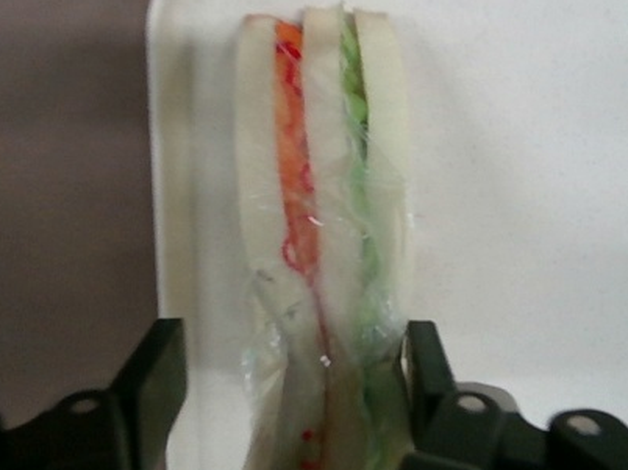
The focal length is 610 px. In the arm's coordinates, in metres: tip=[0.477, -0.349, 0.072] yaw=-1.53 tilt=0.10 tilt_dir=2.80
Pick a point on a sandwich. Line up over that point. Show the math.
Sandwich: pixel (321, 238)
Going straight down, the gripper lands at: (298, 345)
Offset right in the image ≈ 0.007 m
Offset up in the image ≈ 0.034 m
Image right, in the arm's axes = (cos(yaw), sin(yaw)) = (cos(-1.53), sin(-1.53)) = (0.041, -0.999)
Image up, in the arm's axes = (-sin(yaw), cos(yaw)) = (0.999, 0.041)
Move = offset right · image right + offset up · image up = 0.007 · (0.041, -0.999) + 0.034 · (0.999, 0.041) = (0.034, -0.006) m
New position = tip + move = (0.477, -0.349) + (0.034, -0.006) = (0.511, -0.355) m
Length of the move = √(0.034² + (-0.006)²) = 0.035 m
Lined up before the move (within 0.02 m)? 0.035 ≥ 0.02, so no
